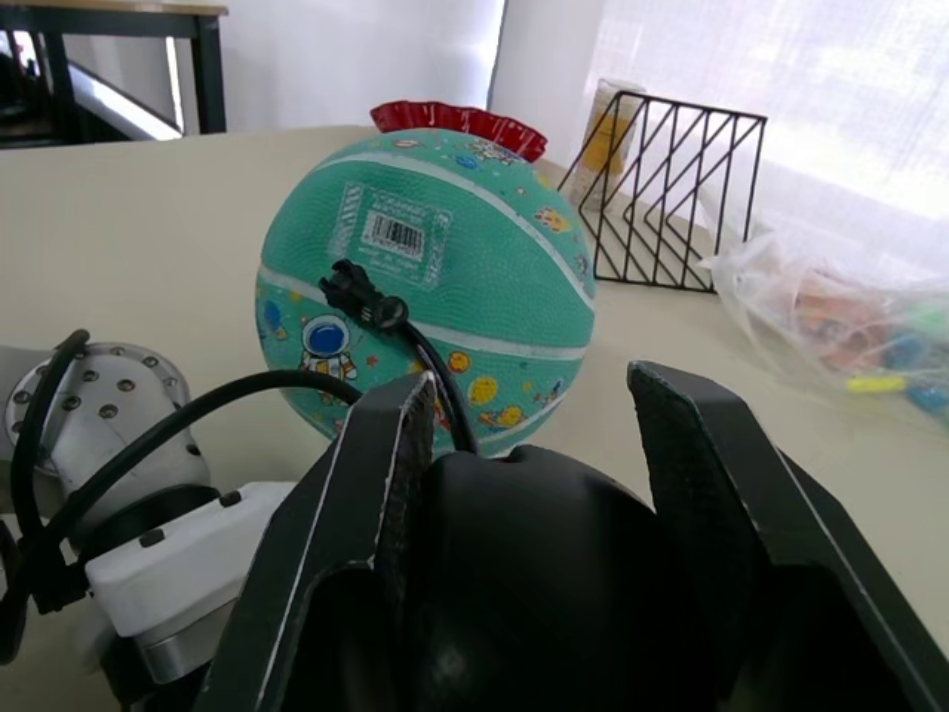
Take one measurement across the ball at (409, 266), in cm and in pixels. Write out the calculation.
Real size ≈ 15.4 cm
Endpoints: (277, 213), (589, 338)
Size in the image = √((589 − 277)² + (338 − 213)²) = 336 px
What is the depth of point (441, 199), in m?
0.232
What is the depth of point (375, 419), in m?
0.075
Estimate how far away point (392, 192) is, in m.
0.234
